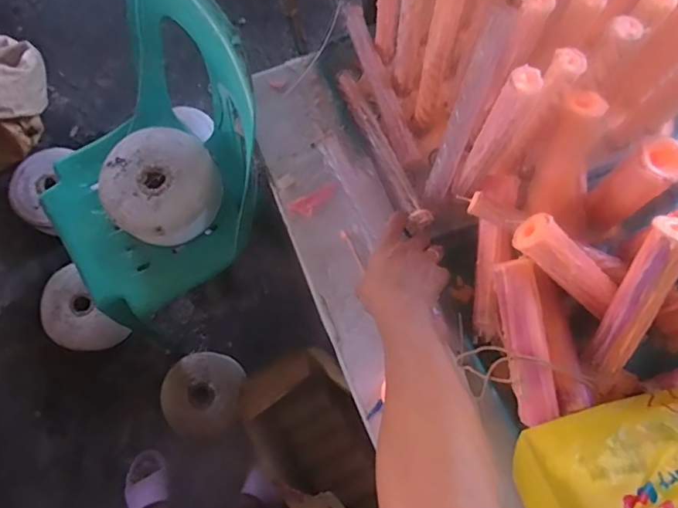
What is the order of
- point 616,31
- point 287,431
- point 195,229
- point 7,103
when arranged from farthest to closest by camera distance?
1. point 7,103
2. point 287,431
3. point 195,229
4. point 616,31

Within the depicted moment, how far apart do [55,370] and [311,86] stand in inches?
42.11

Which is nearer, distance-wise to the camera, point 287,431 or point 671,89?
point 671,89

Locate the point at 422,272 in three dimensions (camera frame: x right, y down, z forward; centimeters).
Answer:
(9.4, 2.1, 58.7)

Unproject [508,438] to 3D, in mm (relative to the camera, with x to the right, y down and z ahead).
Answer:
(208, 226, 636)

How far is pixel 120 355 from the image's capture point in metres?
1.392

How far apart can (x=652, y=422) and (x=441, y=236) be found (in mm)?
324

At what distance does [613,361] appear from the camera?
605mm

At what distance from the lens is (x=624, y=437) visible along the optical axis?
529 mm

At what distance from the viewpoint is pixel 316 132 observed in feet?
2.538

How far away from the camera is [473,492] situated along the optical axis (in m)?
0.366

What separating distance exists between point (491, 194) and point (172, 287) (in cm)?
66.3

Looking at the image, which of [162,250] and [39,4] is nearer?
[162,250]

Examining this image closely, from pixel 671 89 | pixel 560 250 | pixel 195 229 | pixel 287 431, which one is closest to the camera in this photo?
pixel 560 250

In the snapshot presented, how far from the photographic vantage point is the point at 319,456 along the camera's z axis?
121.4 cm

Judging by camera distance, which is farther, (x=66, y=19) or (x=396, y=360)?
(x=66, y=19)

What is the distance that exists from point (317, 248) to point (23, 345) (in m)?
1.074

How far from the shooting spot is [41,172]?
1.422m

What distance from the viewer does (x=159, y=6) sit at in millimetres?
827

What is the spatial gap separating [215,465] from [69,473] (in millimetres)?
412

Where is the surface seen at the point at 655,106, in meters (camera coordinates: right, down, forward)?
(0.407, -0.189, 0.671)

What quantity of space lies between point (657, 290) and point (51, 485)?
145.1 cm

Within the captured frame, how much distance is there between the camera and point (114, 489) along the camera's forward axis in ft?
4.377
